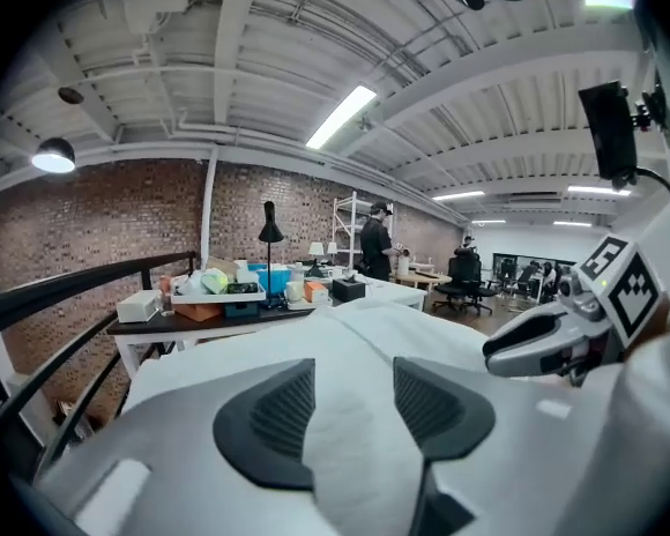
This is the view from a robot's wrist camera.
Prompt: How distant is the black lamp near 270,226 from pixel 483,314?
Response: Approximately 12.1 ft

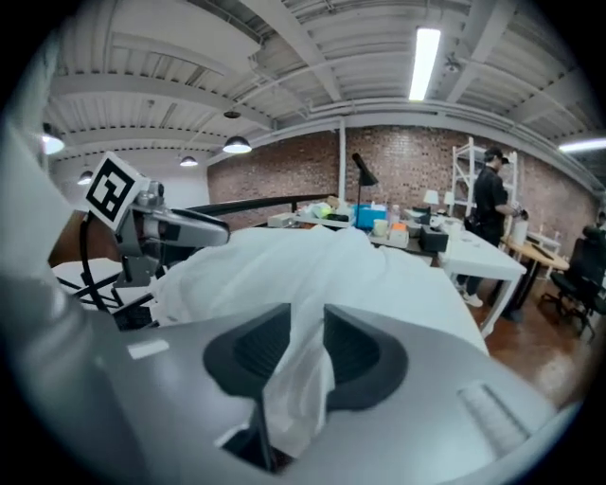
Prompt: How distant is pixel 410,236 from pixel 344,116?
Response: Approximately 9.5 ft

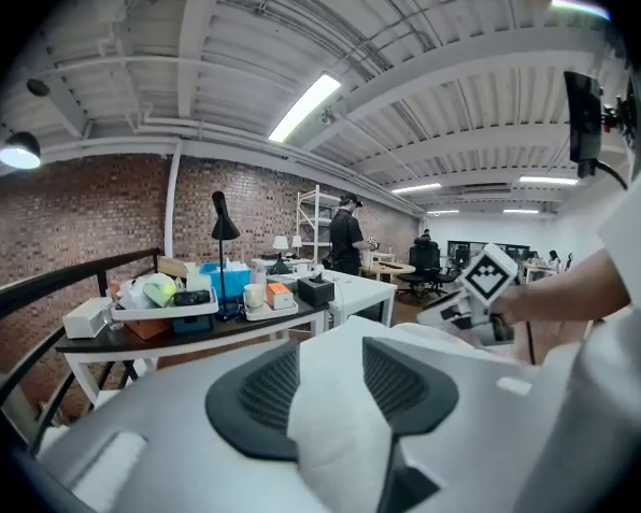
Prompt: How distant is pixel 400,134 from pixel 188,236?
Response: Approximately 12.5 ft

